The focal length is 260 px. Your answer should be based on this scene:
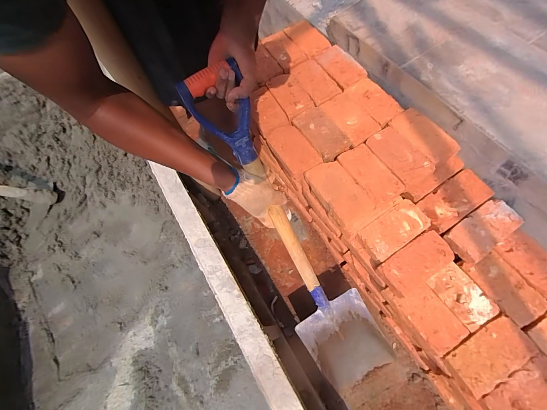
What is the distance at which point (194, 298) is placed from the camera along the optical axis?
3.373ft

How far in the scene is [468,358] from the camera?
2.117ft

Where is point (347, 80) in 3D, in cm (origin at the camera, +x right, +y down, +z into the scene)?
(25.4, -42.8, 90.8)

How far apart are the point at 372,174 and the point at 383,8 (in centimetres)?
59.4

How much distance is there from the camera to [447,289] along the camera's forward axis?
72.0 cm

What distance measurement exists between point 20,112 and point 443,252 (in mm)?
1870

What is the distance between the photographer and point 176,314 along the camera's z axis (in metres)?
1.015

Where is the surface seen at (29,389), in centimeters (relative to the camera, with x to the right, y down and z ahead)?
(-85.3, 64.6, 92.4)

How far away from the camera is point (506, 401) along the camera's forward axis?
613mm

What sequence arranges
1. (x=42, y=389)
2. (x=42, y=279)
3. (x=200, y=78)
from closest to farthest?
(x=200, y=78) < (x=42, y=389) < (x=42, y=279)

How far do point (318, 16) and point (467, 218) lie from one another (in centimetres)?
89.6

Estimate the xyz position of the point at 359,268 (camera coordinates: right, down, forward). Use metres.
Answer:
(0.283, 0.208, 0.866)

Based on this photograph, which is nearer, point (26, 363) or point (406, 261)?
point (406, 261)

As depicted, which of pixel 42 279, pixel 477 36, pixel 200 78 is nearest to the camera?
pixel 200 78

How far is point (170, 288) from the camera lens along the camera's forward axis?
41.81 inches

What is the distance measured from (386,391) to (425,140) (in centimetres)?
79.3

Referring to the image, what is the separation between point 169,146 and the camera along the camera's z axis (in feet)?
1.490

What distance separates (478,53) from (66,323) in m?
1.713

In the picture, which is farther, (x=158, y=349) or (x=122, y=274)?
(x=122, y=274)

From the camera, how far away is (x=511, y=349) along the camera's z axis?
644 millimetres

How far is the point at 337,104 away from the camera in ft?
2.901

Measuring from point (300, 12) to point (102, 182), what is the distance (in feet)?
3.795

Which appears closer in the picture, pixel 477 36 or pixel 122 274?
pixel 477 36
